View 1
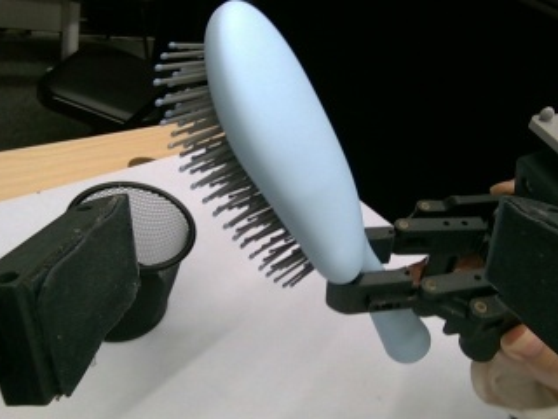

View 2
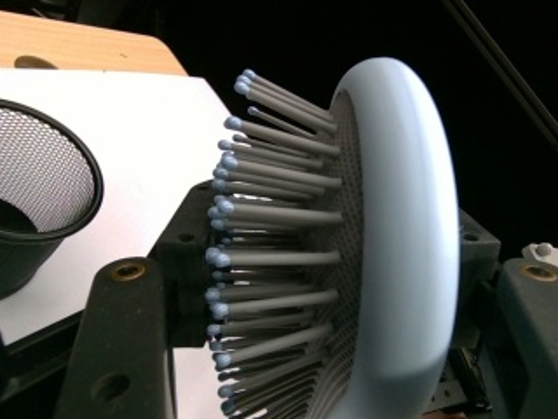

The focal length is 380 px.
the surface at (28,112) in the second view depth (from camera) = 22.5 cm
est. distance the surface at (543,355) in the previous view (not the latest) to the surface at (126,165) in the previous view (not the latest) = 48.3 cm
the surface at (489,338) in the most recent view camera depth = 7.9 cm
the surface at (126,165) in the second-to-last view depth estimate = 50.6 cm
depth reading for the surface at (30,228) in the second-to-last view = 35.6 cm
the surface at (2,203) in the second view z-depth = 27.3 cm
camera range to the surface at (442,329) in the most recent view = 6.6 cm
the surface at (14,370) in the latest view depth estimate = 6.6 cm
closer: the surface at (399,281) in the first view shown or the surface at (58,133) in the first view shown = the surface at (399,281) in the first view shown
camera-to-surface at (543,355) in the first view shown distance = 17.5 cm
